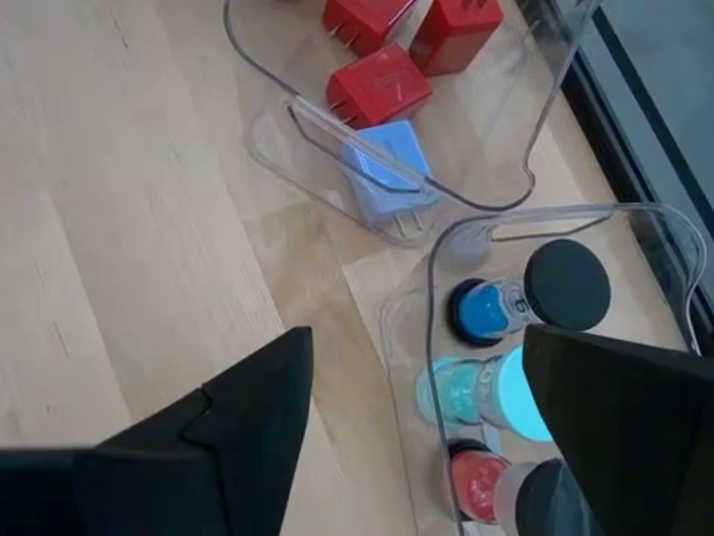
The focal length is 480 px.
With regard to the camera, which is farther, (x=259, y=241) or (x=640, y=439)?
(x=259, y=241)

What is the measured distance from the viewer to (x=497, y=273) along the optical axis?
1.120ft

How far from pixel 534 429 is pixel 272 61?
283 millimetres

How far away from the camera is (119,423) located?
260 millimetres

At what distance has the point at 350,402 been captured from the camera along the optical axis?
0.960 feet

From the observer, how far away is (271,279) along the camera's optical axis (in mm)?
299

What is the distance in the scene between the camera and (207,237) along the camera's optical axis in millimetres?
296

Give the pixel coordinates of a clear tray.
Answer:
(433, 261)

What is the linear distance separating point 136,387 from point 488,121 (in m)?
0.303

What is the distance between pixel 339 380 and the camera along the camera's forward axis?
29.4 cm

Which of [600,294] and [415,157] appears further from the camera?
[415,157]

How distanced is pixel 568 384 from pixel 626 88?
1889 millimetres

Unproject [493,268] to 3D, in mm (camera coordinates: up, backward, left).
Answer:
(-1, -341, -97)

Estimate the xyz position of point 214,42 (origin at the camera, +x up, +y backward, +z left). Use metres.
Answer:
(0.152, -0.329, 0.095)

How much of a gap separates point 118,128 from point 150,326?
123 mm

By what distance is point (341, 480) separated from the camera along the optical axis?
0.921ft

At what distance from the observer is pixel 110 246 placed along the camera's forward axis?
28.1 centimetres
